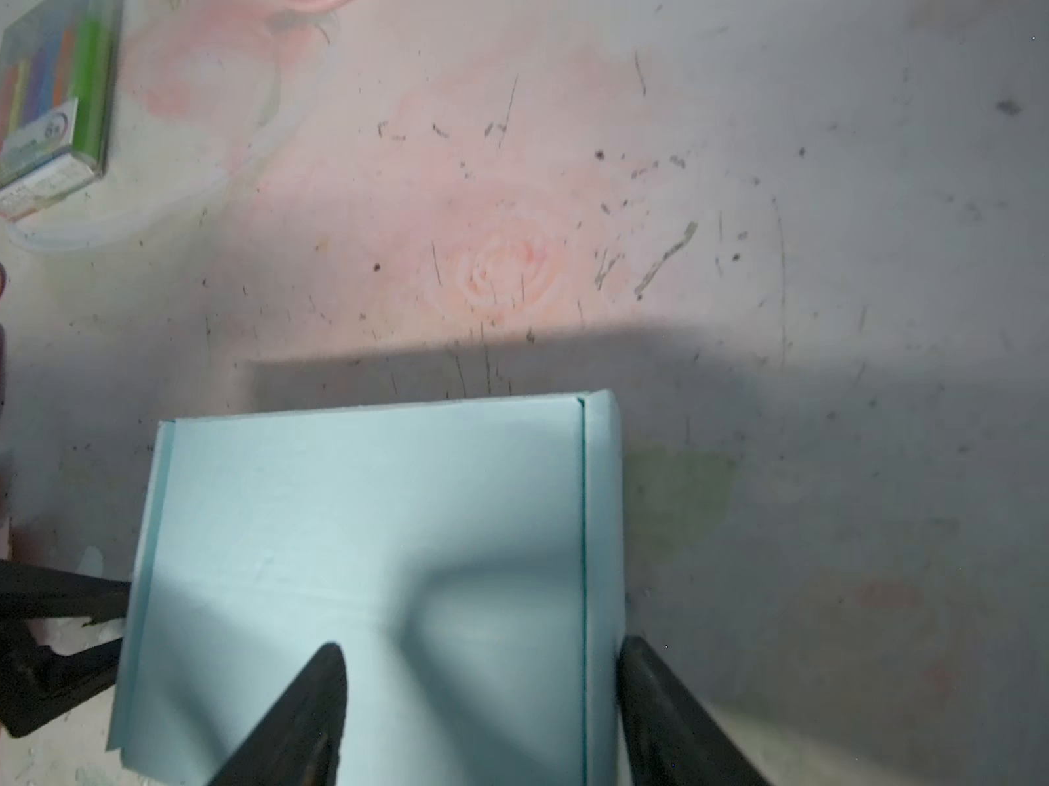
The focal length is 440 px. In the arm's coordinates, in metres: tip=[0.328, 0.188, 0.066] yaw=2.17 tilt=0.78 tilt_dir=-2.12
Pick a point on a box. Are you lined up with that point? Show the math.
Box: at (412, 533)
Going straight down, the gripper lands at: (479, 657)
Error right in the image ≈ -0.018 m
Error up in the image ≈ 0.025 m
Image right, in the arm's axes = (cos(yaw), sin(yaw)) = (cos(2.17), sin(2.17)) = (-0.564, 0.826)
Image up, in the arm's axes = (-sin(yaw), cos(yaw)) = (-0.826, -0.564)
Move = error right × image right + error up × image up = -0.018 × (-0.564, 0.826) + 0.025 × (-0.826, -0.564) = (-0.010, -0.029) m
Goal = tip + move = (0.328, 0.188) + (-0.010, -0.029) = (0.318, 0.159) m
Length of the move = √((-0.010)² + (-0.029)²) = 0.031 m
Lined up (within 0.02 m)? 0.031 ≥ 0.02, so no
